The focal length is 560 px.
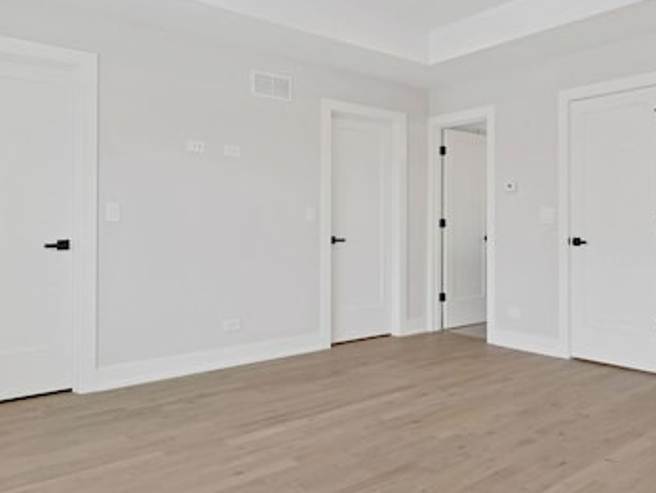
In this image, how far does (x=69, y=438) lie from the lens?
11.1 ft

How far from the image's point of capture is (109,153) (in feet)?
14.1

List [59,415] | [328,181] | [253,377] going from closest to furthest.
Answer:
[59,415] < [253,377] < [328,181]

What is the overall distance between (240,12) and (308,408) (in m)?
2.73

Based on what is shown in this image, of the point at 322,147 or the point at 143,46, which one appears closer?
the point at 143,46

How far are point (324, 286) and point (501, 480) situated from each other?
301cm

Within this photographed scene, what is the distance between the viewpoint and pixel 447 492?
2.44 meters

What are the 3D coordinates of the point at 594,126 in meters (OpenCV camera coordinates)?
(2.25, -1.01, 4.44)

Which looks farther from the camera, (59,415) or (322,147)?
(322,147)

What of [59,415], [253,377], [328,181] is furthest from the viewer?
[328,181]

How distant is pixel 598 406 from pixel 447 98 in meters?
3.54

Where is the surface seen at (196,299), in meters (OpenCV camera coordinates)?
(-0.99, 0.41, 4.70)

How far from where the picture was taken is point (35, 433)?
138 inches

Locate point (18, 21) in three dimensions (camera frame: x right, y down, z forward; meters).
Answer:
(-1.94, -1.45, 3.98)

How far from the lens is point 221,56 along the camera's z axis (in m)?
4.74

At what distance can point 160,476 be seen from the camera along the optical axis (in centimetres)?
280

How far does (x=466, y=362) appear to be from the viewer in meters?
4.66

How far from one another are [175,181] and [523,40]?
2.93 metres

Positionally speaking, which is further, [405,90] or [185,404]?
[405,90]

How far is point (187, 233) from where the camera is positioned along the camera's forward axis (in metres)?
4.64

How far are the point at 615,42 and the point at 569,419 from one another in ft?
9.77

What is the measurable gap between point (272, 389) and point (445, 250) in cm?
278

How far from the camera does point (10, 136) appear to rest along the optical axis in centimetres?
407
